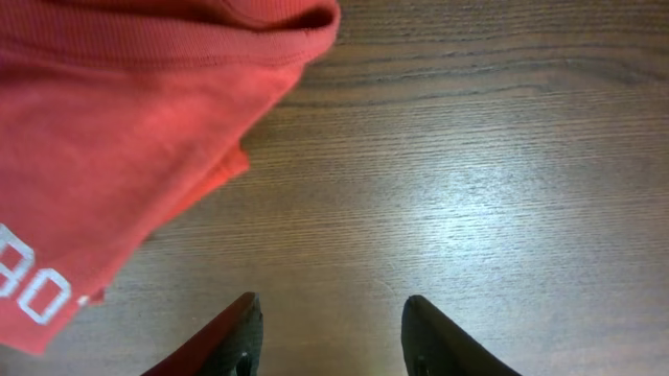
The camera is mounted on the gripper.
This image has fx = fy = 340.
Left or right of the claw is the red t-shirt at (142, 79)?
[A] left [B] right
[A]
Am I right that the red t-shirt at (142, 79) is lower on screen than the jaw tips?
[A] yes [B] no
[B]
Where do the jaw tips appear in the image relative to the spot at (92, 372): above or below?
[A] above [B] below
[A]
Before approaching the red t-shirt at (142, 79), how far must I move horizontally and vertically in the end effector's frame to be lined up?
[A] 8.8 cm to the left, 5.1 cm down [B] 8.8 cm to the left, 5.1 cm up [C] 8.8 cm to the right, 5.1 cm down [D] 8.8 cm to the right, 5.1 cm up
[B]
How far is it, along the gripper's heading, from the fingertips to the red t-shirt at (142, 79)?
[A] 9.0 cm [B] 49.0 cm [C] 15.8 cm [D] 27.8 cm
[A]
